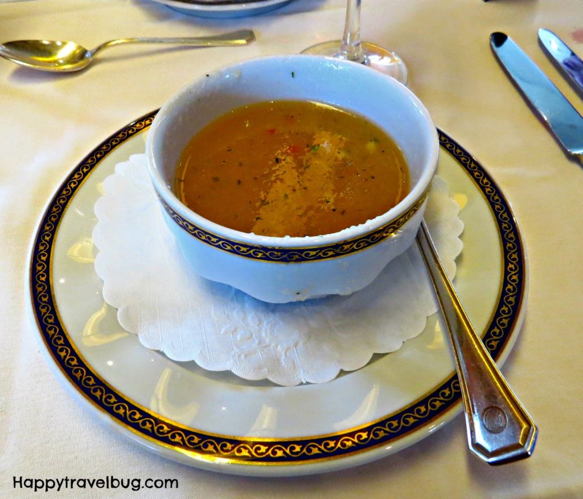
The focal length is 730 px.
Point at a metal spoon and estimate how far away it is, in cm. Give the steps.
Location: (480, 377)
Edges: (422, 221), (513, 459)
Span in pixels = √((513 − 422)² + (459 − 221)²) = 255 px
Real span ≈ 9.3 cm
Depth = focal length × real span ÷ span in pixels = 730 × 9.3 ÷ 255 = 26.6 cm
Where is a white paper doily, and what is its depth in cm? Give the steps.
Location: (244, 317)
Edges: (95, 268), (425, 320)
Span in pixels = √((425 − 95)² + (320 − 268)²) = 334 px
Real span ≈ 13.9 cm
Depth = focal length × real span ÷ span in pixels = 730 × 13.9 ÷ 334 = 30.4 cm
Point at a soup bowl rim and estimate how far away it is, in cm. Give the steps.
Location: (288, 241)
Edges: (148, 168), (435, 171)
Span in pixels = √((435 − 148)² + (171 − 168)²) = 287 px
Real span ≈ 10.8 cm
Depth = focal length × real span ÷ span in pixels = 730 × 10.8 ÷ 287 = 27.5 cm
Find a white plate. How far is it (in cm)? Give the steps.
Location: (250, 406)
Edges: (41, 343), (509, 347)
Span in pixels = √((509 − 41)² + (347 − 343)²) = 468 px
Real span ≈ 17.9 cm
Depth = focal length × real span ÷ span in pixels = 730 × 17.9 ÷ 468 = 27.9 cm
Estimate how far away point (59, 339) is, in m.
0.29
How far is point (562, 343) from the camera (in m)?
0.30
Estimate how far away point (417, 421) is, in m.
0.26
